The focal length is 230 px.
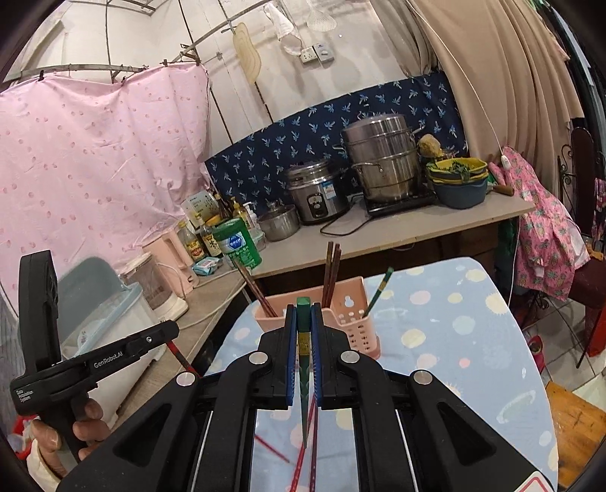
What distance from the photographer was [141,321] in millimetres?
441

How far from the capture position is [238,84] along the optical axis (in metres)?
1.084

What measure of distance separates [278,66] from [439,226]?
1.188m

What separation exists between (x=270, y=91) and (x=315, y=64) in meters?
0.303

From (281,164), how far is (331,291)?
100.7 centimetres

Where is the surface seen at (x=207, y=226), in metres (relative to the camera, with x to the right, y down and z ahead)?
(-0.476, -0.138, 1.078)

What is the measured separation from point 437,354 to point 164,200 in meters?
1.187

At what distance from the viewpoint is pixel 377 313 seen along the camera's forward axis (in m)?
0.480

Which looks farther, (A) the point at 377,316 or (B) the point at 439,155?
(B) the point at 439,155

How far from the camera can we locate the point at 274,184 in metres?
1.279

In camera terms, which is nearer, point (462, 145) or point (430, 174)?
point (430, 174)

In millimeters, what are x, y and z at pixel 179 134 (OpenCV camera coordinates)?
(-654, -625, 985)

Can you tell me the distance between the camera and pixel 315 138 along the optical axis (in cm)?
109.0

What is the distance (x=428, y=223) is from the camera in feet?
2.239

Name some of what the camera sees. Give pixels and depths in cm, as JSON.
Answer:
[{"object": "green chopstick", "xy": [303, 313], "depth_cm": 11.6}]

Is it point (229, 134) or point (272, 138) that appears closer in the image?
point (272, 138)

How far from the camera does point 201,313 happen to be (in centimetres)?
63.6

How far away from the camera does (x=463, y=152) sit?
0.844 metres
